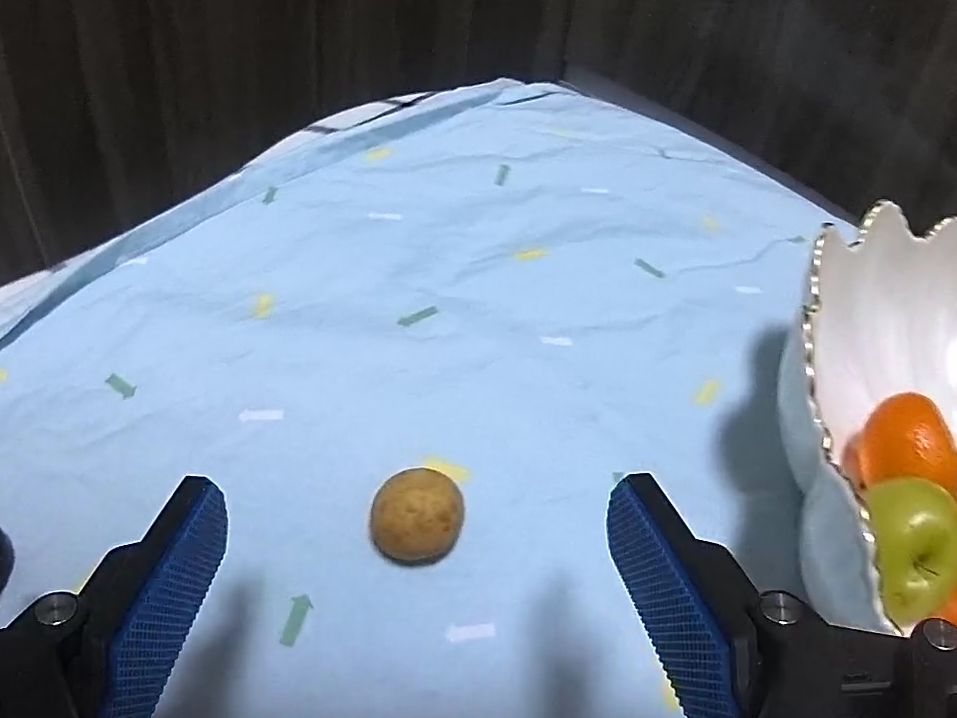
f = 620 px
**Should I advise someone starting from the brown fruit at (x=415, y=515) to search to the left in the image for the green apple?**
no

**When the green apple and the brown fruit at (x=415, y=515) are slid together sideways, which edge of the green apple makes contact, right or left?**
left

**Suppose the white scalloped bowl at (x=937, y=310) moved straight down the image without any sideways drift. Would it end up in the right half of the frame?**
yes

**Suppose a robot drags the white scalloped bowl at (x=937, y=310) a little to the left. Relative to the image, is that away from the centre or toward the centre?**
toward the centre

